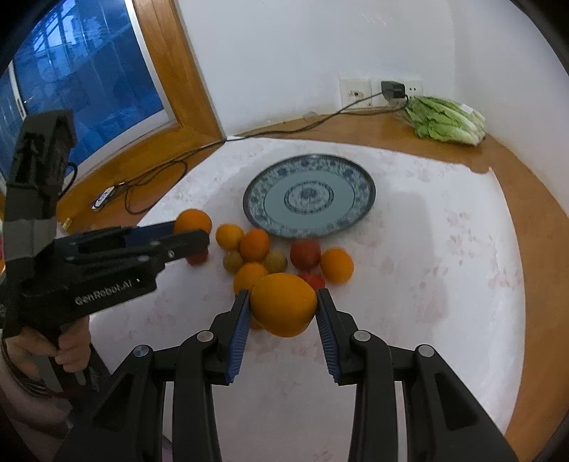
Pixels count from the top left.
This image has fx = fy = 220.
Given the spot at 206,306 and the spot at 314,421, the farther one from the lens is the spot at 206,306.
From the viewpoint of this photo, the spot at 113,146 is 0.535 m away.
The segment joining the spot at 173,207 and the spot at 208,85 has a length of 0.323 m.
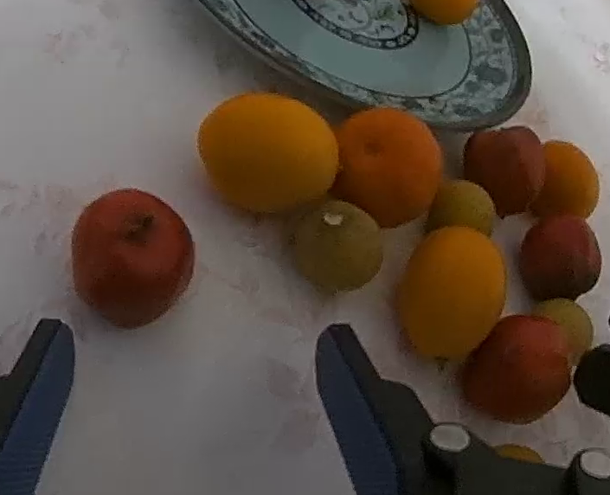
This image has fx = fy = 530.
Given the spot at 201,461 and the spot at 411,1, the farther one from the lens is the spot at 411,1.
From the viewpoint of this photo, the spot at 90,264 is 0.107 m away.
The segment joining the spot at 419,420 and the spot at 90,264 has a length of 0.073 m.
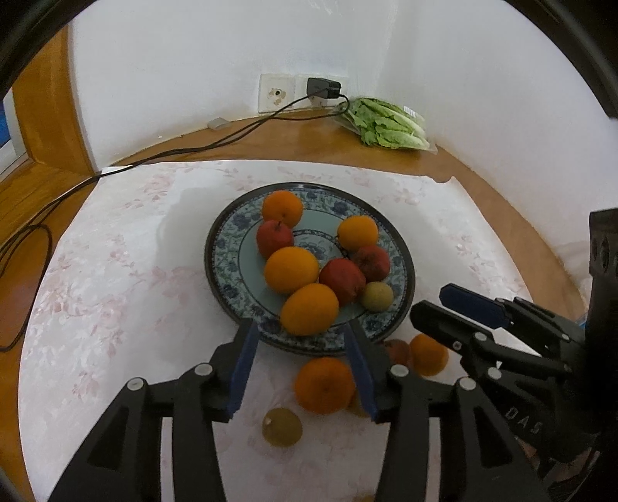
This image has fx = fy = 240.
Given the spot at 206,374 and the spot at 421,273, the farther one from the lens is the spot at 421,273.
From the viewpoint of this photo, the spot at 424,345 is 0.143 m away.
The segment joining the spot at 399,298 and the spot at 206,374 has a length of 0.154 m.
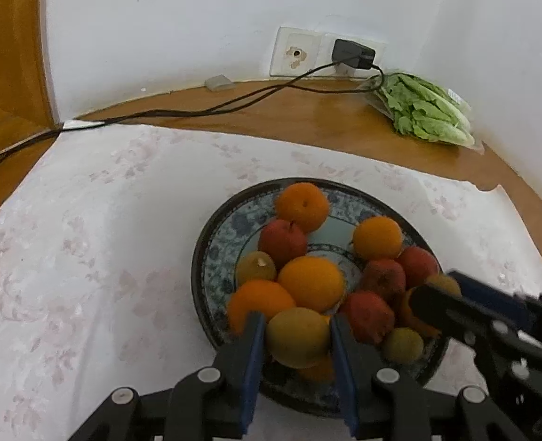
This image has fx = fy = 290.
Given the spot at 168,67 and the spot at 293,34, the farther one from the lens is the spot at 293,34.
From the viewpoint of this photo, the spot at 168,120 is 0.308 m away.
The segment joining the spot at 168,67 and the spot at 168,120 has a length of 0.101 m.
